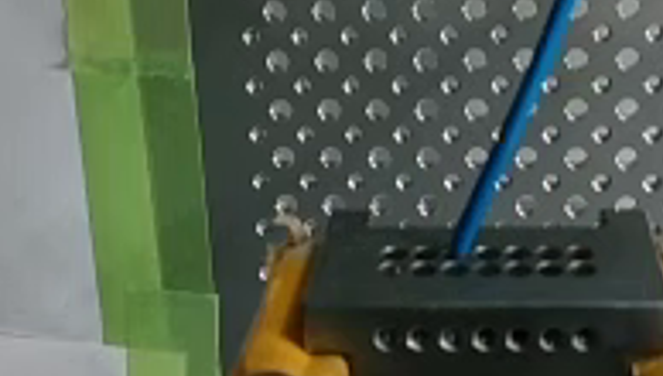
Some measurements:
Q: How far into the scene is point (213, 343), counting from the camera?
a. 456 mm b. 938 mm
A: a.
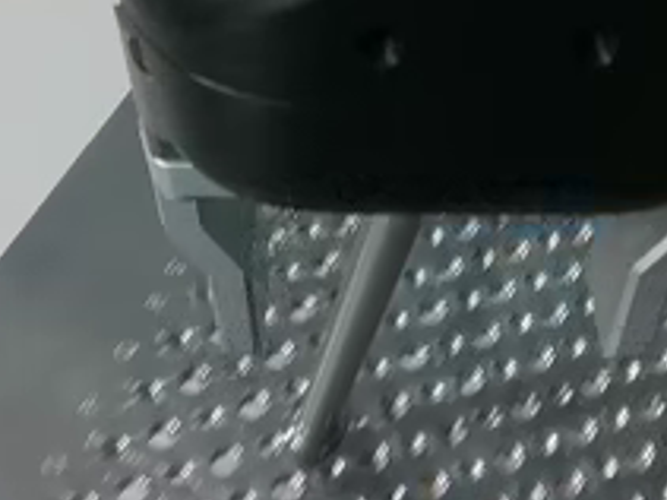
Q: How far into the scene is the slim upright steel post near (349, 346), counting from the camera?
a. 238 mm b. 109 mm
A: a.
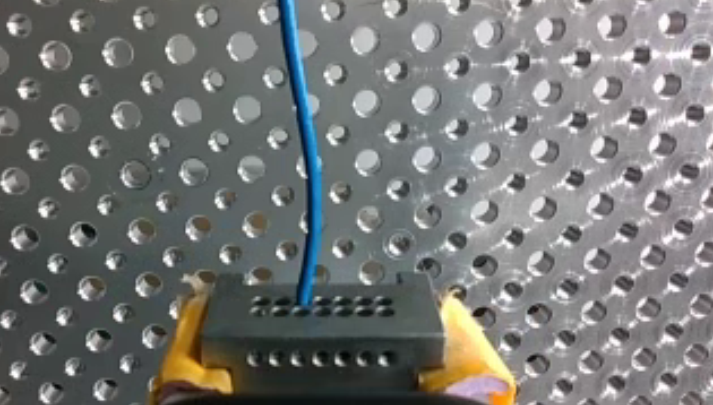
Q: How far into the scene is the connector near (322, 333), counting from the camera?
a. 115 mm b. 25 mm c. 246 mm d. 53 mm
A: a.
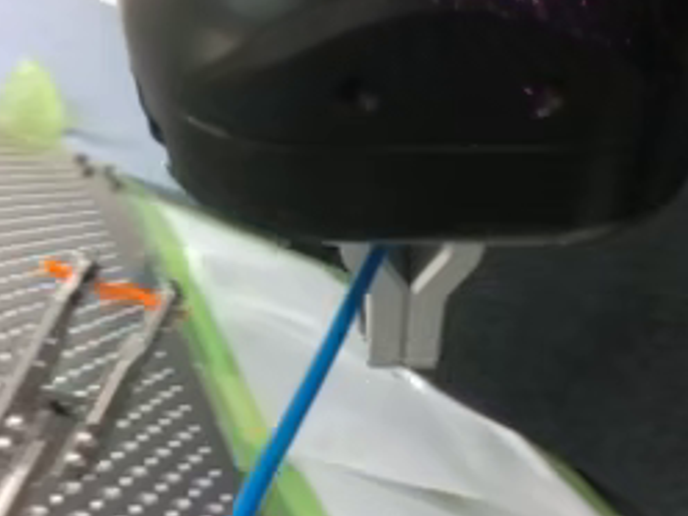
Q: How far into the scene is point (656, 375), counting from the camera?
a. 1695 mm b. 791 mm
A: b.
